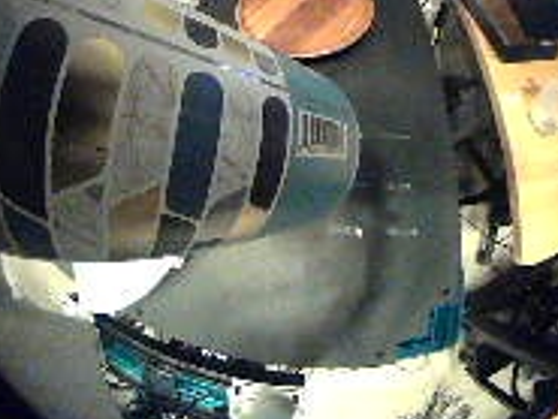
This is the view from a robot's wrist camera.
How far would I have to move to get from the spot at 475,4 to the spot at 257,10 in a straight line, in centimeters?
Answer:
54.8 centimetres
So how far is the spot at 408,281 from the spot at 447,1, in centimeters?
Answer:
54.0 centimetres
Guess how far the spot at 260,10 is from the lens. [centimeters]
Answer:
29.8 centimetres
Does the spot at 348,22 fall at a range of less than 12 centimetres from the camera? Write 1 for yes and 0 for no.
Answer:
0
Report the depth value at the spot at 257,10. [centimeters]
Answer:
29.9 centimetres
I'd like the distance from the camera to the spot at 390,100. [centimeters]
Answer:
29.7 centimetres
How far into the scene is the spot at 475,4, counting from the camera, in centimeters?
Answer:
25.2 centimetres
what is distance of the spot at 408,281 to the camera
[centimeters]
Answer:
29.8 centimetres
